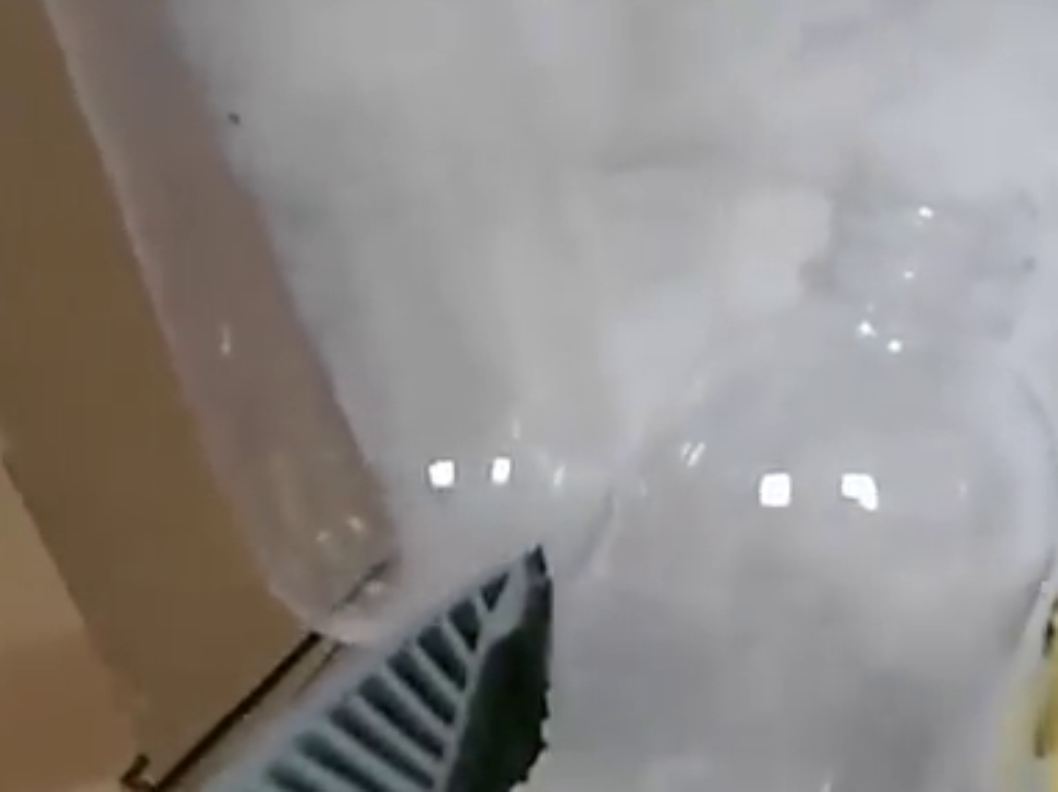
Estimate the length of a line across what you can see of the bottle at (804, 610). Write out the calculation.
Real size: about 4.8 cm
Opposite edges: (613, 531), (994, 689)
Apparent size = sqrt((994 - 613)^2 + (689 - 531)^2) = 412 px
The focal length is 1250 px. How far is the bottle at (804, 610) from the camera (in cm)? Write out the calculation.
Depth = focal length * real size / apparent size = 1250 * 4.8 / 412 = 14.6 cm
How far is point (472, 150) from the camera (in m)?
0.14
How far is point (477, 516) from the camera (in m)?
0.15
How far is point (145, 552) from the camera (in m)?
0.12
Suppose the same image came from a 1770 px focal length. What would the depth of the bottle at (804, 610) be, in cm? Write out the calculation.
Depth = focal length * real size / apparent size = 1770 * 4.8 / 412 = 20.6 cm
